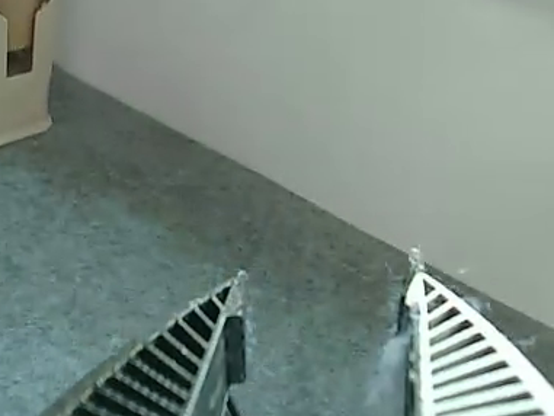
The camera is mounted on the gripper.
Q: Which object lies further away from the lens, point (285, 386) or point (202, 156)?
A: Point (202, 156).
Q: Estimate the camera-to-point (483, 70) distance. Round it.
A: 43 cm.
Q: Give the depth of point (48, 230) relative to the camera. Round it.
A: 41 cm.
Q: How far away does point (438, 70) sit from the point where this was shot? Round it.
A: 44 cm.
